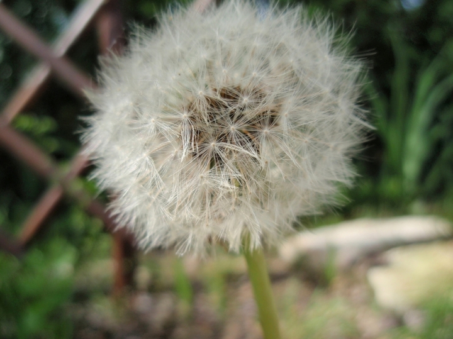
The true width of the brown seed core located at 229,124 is 14 mm.
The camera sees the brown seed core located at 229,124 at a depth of 53 mm.
